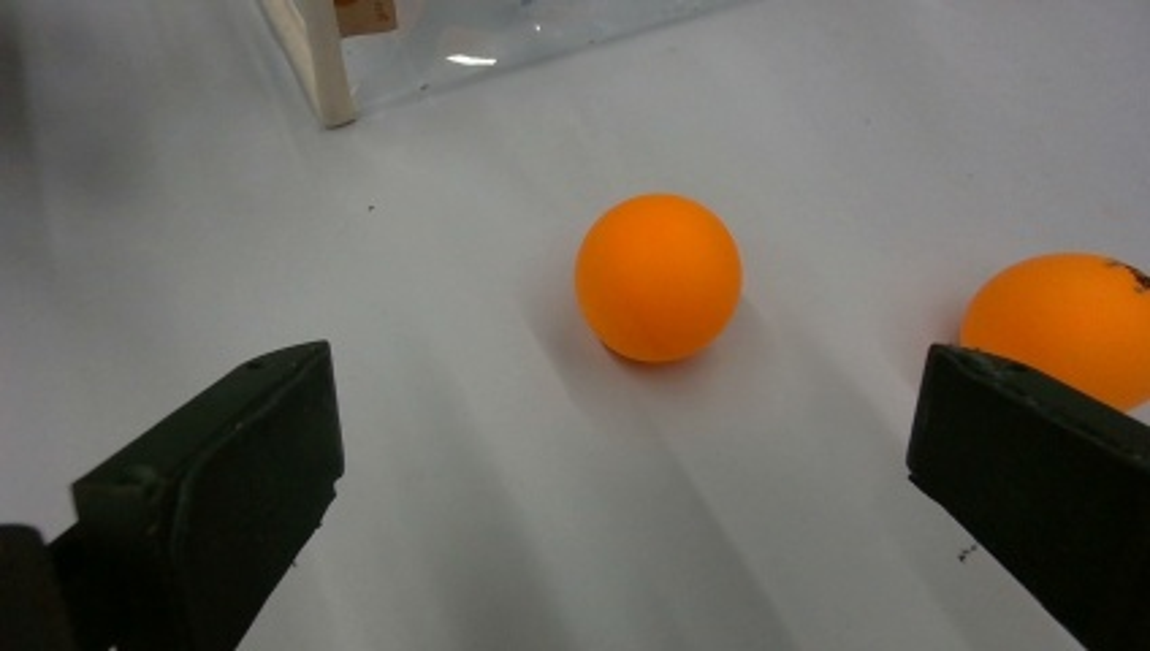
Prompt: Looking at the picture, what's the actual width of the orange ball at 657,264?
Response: 3.8 cm

